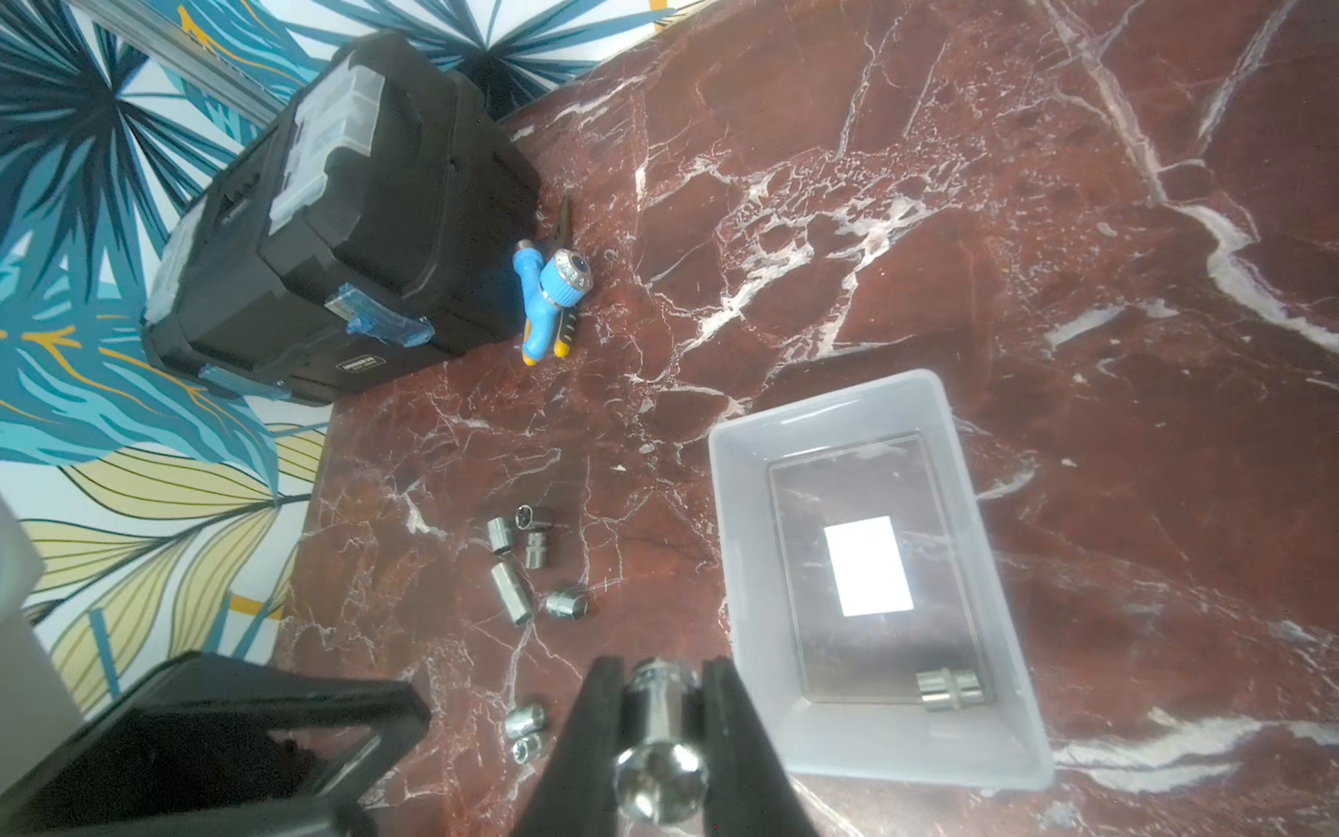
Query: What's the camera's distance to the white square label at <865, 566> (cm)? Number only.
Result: 26.0
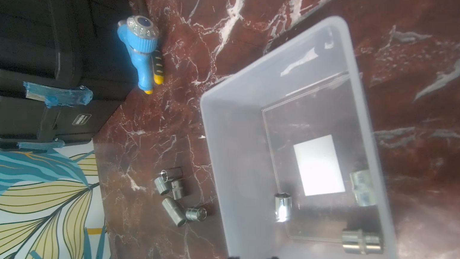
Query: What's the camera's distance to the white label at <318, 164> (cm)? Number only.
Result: 17.8
